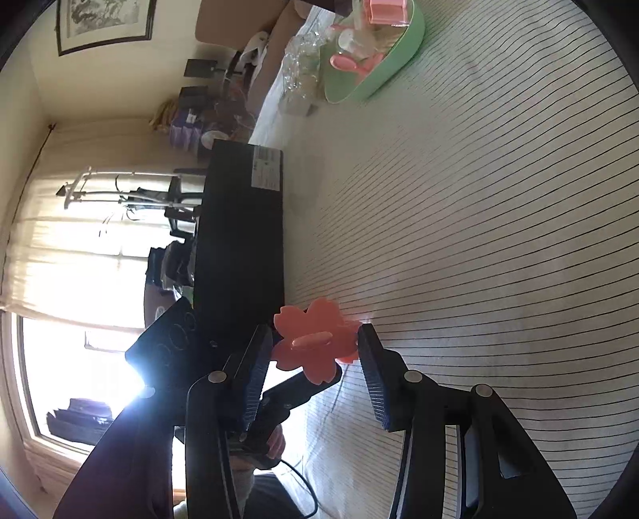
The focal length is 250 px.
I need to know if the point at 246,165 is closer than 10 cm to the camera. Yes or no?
no
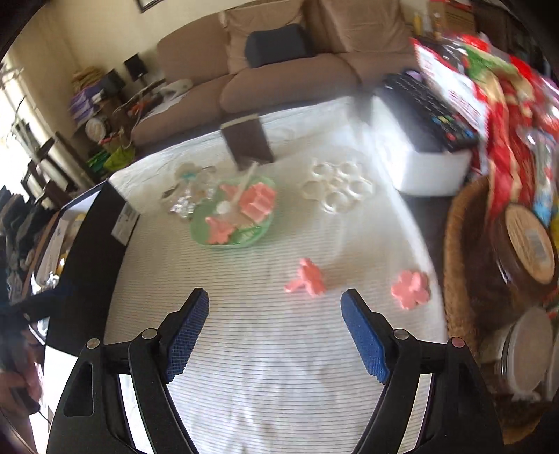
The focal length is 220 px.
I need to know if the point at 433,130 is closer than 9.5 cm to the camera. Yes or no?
no
